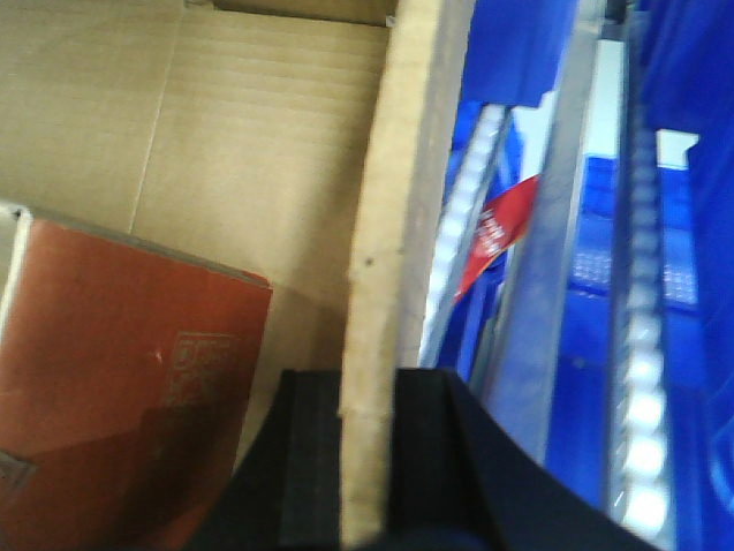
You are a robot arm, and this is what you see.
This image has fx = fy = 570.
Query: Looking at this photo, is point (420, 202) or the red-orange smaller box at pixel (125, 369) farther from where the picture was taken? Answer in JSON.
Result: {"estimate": "red-orange smaller box at pixel (125, 369)"}
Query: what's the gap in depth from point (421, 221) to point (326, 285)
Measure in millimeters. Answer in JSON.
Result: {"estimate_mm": 163}
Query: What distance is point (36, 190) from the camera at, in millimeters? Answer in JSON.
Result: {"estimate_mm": 297}
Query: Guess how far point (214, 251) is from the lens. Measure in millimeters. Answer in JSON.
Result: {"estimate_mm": 274}
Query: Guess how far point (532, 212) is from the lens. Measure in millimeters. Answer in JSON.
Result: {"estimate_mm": 482}
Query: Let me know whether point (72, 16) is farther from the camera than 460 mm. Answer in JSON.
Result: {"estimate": false}
